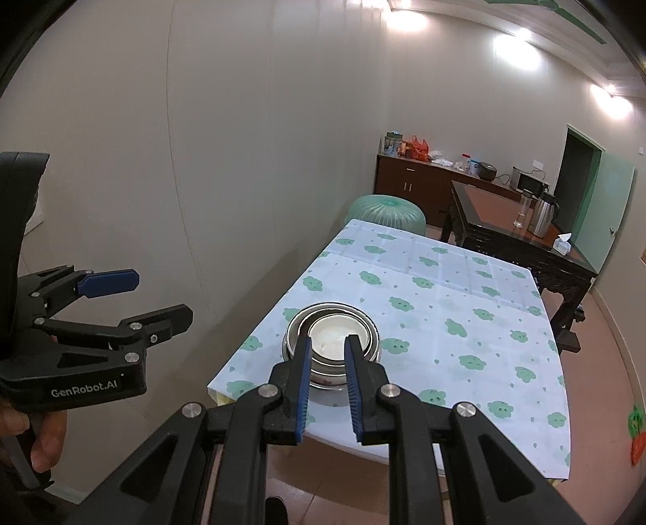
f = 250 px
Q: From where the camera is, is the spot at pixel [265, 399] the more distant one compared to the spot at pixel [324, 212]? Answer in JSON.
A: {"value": false}
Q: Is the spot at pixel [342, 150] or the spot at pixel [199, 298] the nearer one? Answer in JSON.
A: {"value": "spot at pixel [199, 298]"}
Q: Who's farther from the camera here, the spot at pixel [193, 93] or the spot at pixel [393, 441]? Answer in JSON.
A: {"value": "spot at pixel [193, 93]"}
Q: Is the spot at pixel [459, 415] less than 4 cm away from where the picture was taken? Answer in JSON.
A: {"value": false}
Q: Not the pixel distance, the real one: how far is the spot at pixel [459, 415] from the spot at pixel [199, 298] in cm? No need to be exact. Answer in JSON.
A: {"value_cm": 74}
